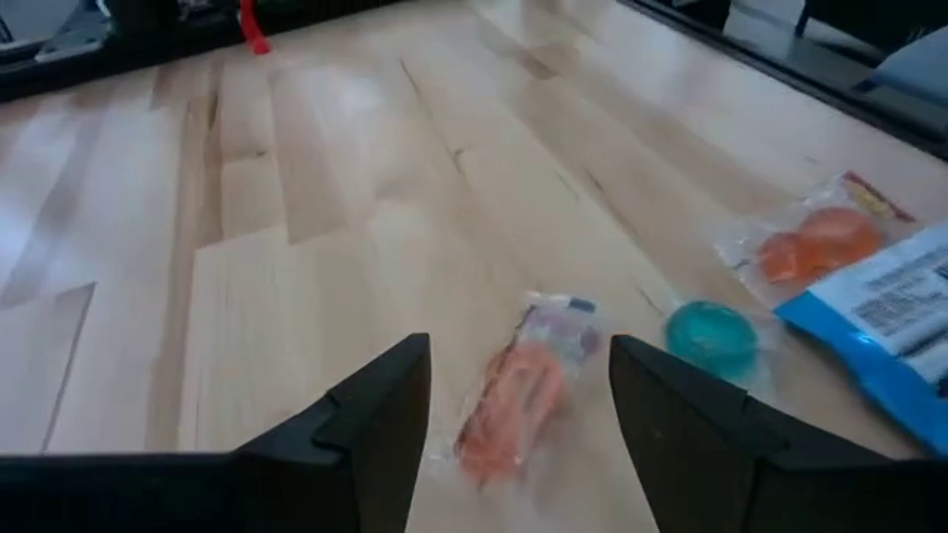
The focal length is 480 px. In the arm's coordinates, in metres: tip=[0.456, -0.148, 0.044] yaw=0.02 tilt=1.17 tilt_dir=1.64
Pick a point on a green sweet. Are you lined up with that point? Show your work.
Green sweet: pixel (711, 333)
Spot straight below the gripper: (531, 446)
Offset right in the picture ≈ 0.059 m
Offset up in the picture ≈ 0.028 m
Picture right, in the arm's axes = (cos(yaw), sin(yaw)) = (cos(0.02), sin(0.02)) = (1.000, 0.020)
Picture up, in the arm's axes = (-sin(yaw), cos(yaw)) = (-0.020, 1.000)
Move = offset right × picture right + offset up × picture up = 0.059 × (1.000, 0.020) + 0.028 × (-0.020, 1.000) = (0.058, 0.029) m
New position = tip + move = (0.456, -0.148) + (0.058, 0.029) = (0.514, -0.119) m
Distance to move = √(0.058² + 0.029²) = 0.065 m
Lined up (within 0.02 m)? 0.065 ≥ 0.02, so no
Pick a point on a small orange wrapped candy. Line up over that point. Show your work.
Small orange wrapped candy: pixel (510, 403)
Spot straight below the gripper: (531, 446)
Offset right in the picture ≈ -0.006 m
Offset up in the picture ≈ 0.014 m
Picture right, in the arm's axes = (cos(yaw), sin(yaw)) = (cos(0.02), sin(0.02)) = (1.000, 0.020)
Picture up, in the arm's axes = (-sin(yaw), cos(yaw)) = (-0.020, 1.000)
Move = offset right × picture right + offset up × picture up = -0.006 × (1.000, 0.020) + 0.014 × (-0.020, 1.000) = (-0.006, 0.014) m
New position = tip + move = (0.456, -0.148) + (-0.006, 0.014) = (0.450, -0.134) m
Distance to move = √((-0.006)² + 0.014²) = 0.015 m
Lined up already (within 0.02 m)? 0.015 < 0.02, so yes
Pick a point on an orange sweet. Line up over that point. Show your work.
Orange sweet: pixel (813, 246)
Spot straight below the gripper: (531, 446)
Offset right in the picture ≈ 0.107 m
Offset up in the picture ≈ 0.065 m
Picture right, in the arm's axes = (cos(yaw), sin(yaw)) = (cos(0.02), sin(0.02)) = (1.000, 0.020)
Picture up, in the arm's axes = (-sin(yaw), cos(yaw)) = (-0.020, 1.000)
Move = offset right × picture right + offset up × picture up = 0.107 × (1.000, 0.020) + 0.065 × (-0.020, 1.000) = (0.106, 0.067) m
New position = tip + move = (0.456, -0.148) + (0.106, 0.067) = (0.562, -0.081) m
Distance to move = √(0.106² + 0.067²) = 0.125 m
Lined up already (within 0.02 m)? 0.125 ≥ 0.02, so no
